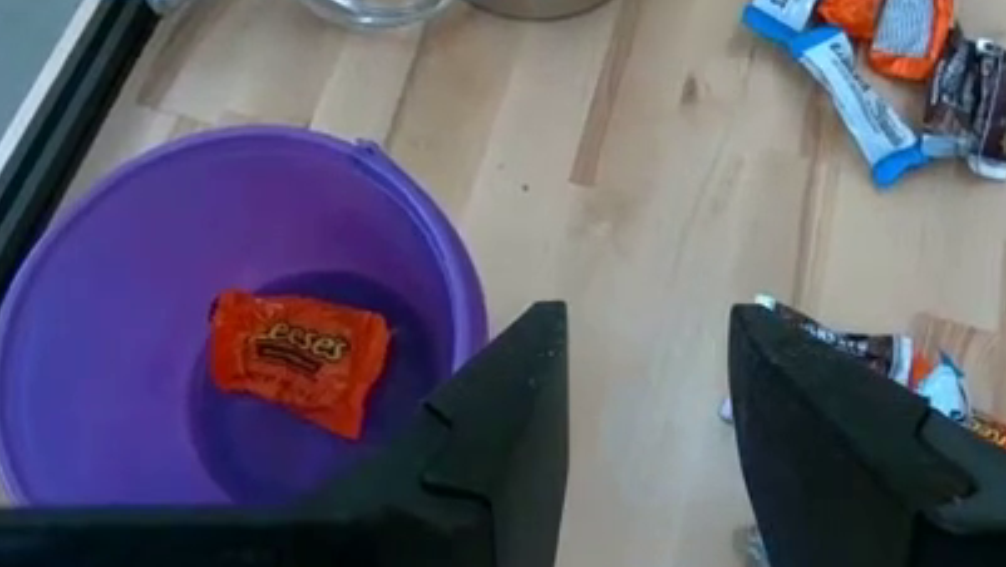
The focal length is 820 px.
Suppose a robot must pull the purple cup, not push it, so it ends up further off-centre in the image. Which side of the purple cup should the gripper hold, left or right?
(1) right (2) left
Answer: (2) left
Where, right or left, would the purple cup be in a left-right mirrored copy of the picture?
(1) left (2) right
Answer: (2) right
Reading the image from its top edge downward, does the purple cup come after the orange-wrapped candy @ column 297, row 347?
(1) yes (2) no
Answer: (2) no
